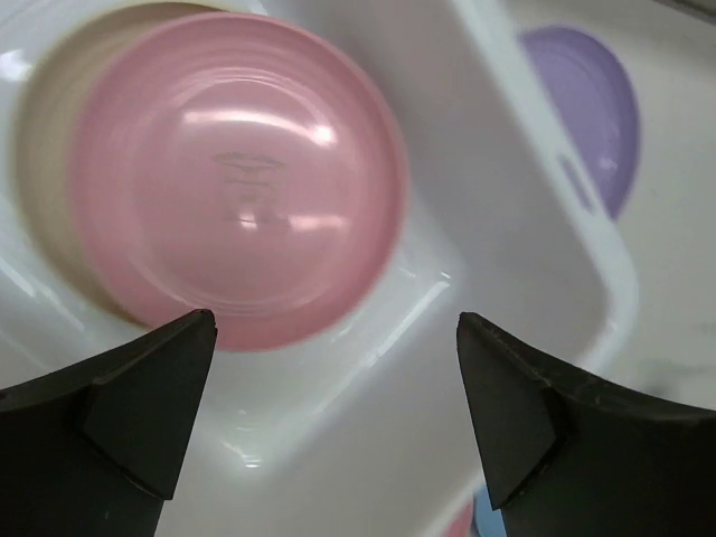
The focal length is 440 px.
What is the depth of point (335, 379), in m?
0.366
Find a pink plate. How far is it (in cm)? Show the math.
Pixel: (239, 162)
Opposite edges: (77, 132), (400, 229)
Size in pixels = √((400 − 77)² + (229 − 132)²) = 337 px
Real size ≈ 18.8 cm
Distance = focal length × real size ÷ size in pixels = 440 × 18.8 ÷ 337 = 24.5 cm
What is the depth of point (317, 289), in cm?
27.7
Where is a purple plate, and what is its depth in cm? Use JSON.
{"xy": [585, 78], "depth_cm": 39.7}
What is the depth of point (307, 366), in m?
0.355
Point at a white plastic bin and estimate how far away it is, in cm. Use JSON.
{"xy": [337, 433], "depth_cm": 35.9}
